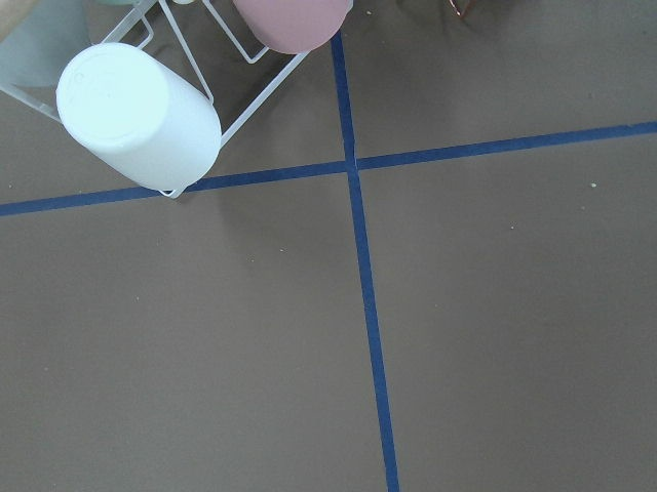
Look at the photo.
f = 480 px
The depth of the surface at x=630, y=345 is 392 millimetres.
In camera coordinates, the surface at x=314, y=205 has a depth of 401 millimetres.
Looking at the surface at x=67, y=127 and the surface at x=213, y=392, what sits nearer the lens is the surface at x=67, y=127.
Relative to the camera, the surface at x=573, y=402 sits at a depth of 392 millimetres.
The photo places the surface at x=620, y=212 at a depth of 395 millimetres.
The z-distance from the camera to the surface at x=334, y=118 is 402 millimetres.
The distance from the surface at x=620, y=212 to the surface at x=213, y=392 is 370 millimetres.
